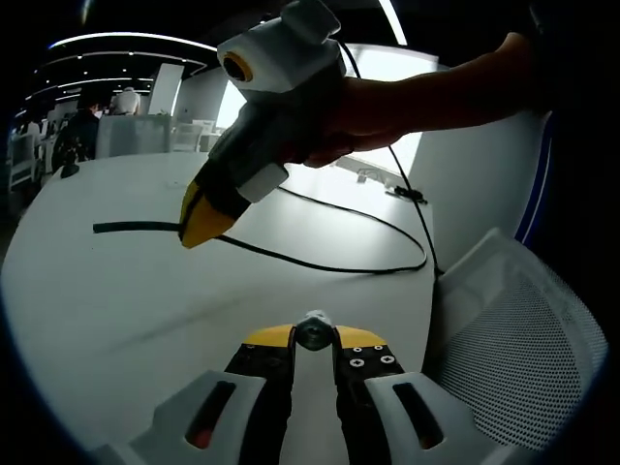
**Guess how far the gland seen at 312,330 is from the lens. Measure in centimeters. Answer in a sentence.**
Relative to the camera, the gland seen at 312,330 sits at a depth of 11.4 cm.

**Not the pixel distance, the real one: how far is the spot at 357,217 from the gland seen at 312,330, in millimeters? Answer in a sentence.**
The 3D distance between the spot at 357,217 and the gland seen at 312,330 comes to 501 mm.

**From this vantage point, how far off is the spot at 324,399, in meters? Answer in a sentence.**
In this image, the depth of the spot at 324,399 is roughly 0.123 m.

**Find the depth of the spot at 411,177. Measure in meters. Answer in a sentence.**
The depth of the spot at 411,177 is 2.247 m.

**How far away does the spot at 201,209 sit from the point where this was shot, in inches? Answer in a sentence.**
Seen from the camera, the spot at 201,209 lies at a depth of 5.1 in.

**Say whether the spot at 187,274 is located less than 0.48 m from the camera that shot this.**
yes

